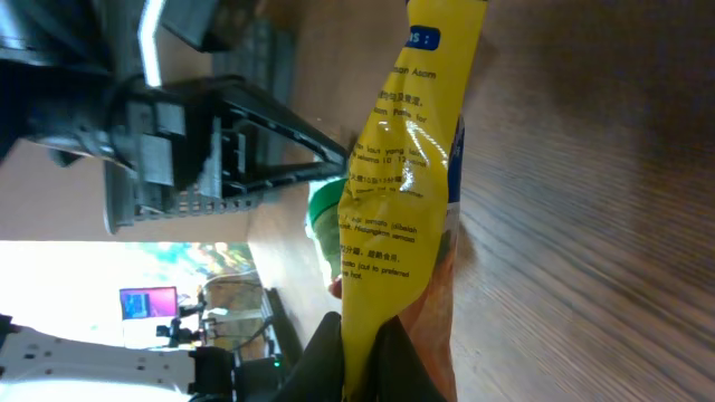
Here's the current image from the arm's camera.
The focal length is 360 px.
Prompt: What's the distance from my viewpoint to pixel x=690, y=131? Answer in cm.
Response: 13.3 cm

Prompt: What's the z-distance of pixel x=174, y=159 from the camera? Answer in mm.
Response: 192 mm

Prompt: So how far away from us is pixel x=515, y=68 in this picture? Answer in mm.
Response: 205 mm

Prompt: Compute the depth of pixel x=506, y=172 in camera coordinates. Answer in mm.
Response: 210 mm

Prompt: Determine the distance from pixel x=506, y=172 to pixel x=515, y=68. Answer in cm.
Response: 5.9 cm

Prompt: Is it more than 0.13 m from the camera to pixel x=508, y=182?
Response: Yes

